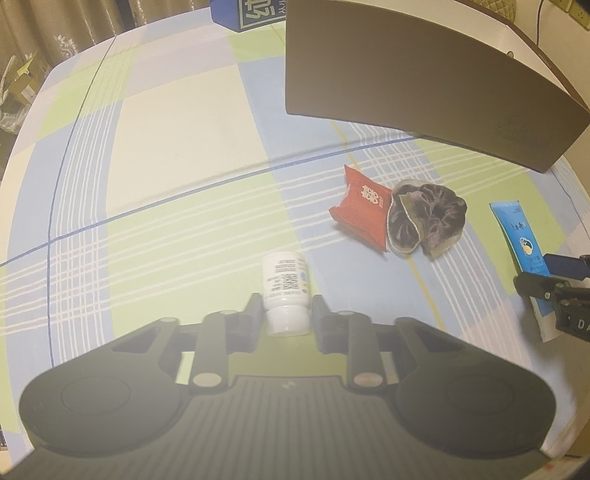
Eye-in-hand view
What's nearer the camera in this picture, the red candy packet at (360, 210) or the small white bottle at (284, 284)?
small white bottle
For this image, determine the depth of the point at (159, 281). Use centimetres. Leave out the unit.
17.5
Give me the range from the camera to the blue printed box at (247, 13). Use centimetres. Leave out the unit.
30.5
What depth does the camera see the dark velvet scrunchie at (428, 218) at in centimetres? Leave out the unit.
16.5
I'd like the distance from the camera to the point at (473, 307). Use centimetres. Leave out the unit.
16.7
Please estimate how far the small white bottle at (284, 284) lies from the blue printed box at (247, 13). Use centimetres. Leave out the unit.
39.1
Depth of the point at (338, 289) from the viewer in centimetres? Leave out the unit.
17.5
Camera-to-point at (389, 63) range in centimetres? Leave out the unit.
17.5
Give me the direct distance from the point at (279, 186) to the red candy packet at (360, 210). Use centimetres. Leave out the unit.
6.8
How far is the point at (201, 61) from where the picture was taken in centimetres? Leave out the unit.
29.1
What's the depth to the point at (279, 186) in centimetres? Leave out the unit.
21.0
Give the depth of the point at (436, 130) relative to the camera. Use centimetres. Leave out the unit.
22.8
